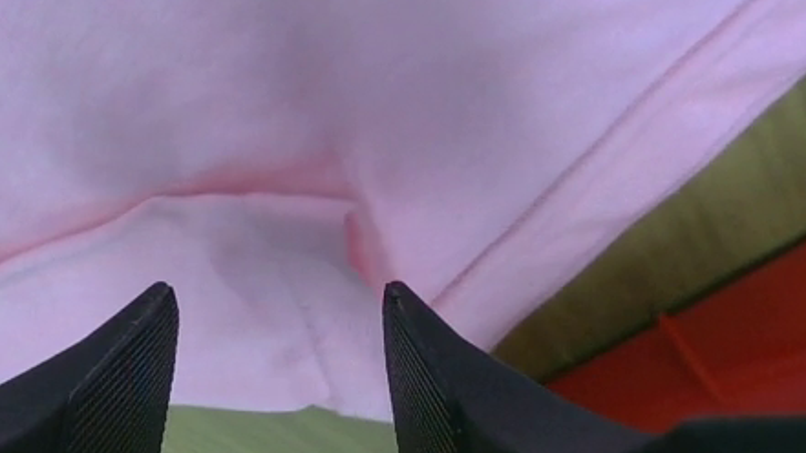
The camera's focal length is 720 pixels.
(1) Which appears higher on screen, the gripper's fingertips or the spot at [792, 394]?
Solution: the gripper's fingertips
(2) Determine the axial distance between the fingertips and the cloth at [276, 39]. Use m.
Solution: 0.040m
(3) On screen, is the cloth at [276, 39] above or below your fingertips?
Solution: above
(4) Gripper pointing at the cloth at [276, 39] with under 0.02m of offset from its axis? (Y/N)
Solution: N
